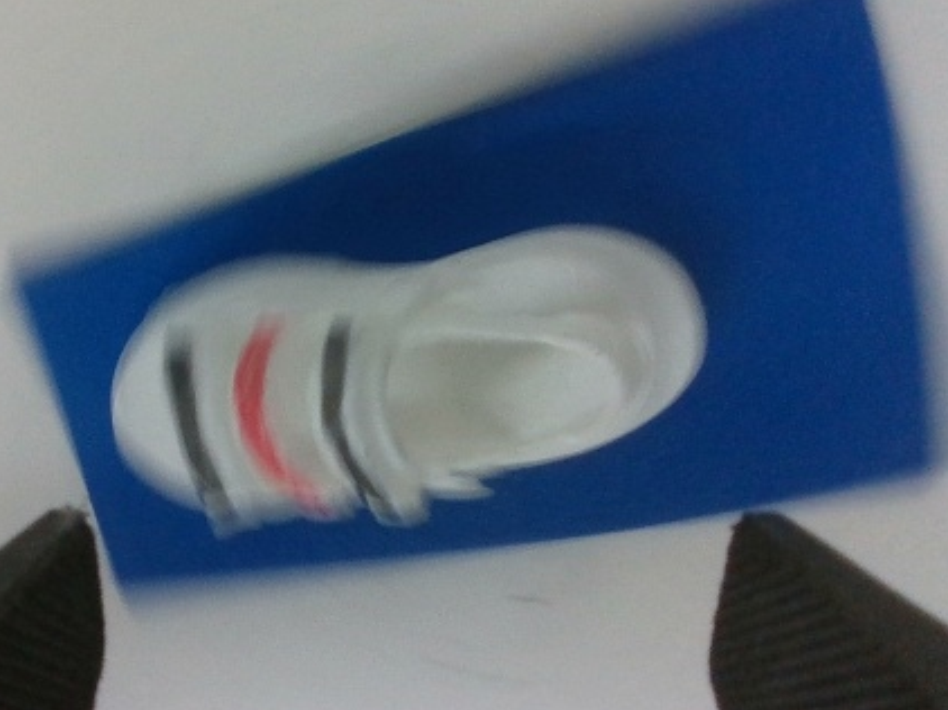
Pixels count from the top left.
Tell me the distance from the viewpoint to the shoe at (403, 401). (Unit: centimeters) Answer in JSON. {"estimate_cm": 21.1}
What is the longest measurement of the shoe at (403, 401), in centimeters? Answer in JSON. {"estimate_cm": 13.5}
